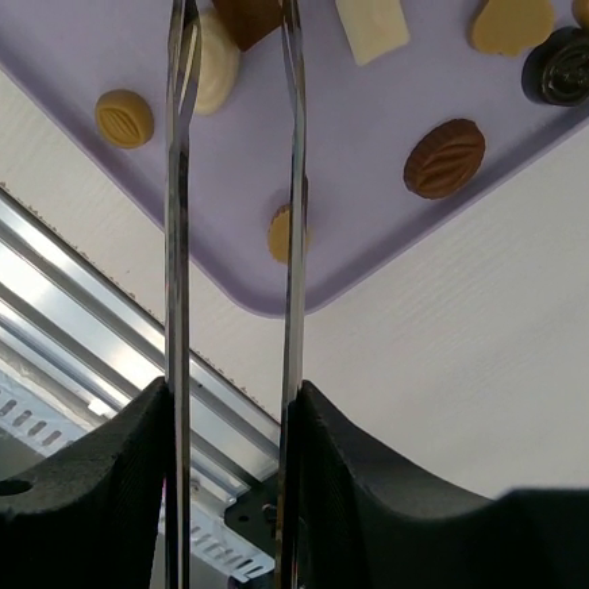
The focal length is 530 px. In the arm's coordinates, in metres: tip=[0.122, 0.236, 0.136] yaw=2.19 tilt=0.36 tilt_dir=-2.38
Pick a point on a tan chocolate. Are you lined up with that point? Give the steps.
Tan chocolate: at (508, 27)
Going straight down, the gripper lands at: (250, 236)
Error right in the image ≈ 0.093 m
Error up in the image ≈ 0.089 m
Image right, in the arm's axes = (cos(yaw), sin(yaw)) = (cos(2.19), sin(2.19)) = (-0.580, 0.814)
Image up, in the arm's axes = (-sin(yaw), cos(yaw)) = (-0.814, -0.580)
Move = error right × image right + error up × image up = 0.093 × (-0.580, 0.814) + 0.089 × (-0.814, -0.580) = (-0.126, 0.024) m
Goal = tip + move = (0.122, 0.236) + (-0.126, 0.024) = (-0.004, 0.260) m
Distance to move = √((-0.126)² + 0.024²) = 0.128 m
Lined up (within 0.02 m)? 0.128 ≥ 0.02, so no
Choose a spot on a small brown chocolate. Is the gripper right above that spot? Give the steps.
Small brown chocolate: at (446, 158)
Going straight down, the gripper lands at: (250, 236)
Error right in the image ≈ 0.080 m
Error up in the image ≈ 0.042 m
Image right, in the arm's axes = (cos(yaw), sin(yaw)) = (cos(2.19), sin(2.19)) = (-0.580, 0.814)
Image up, in the arm's axes = (-sin(yaw), cos(yaw)) = (-0.814, -0.580)
Move = error right × image right + error up × image up = 0.080 × (-0.580, 0.814) + 0.042 × (-0.814, -0.580) = (-0.081, 0.041) m
Goal = tip + move = (0.122, 0.236) + (-0.081, 0.041) = (0.041, 0.277) m
Distance to move = √((-0.081)² + 0.041²) = 0.091 m
Lined up (within 0.02 m)? 0.091 ≥ 0.02, so no
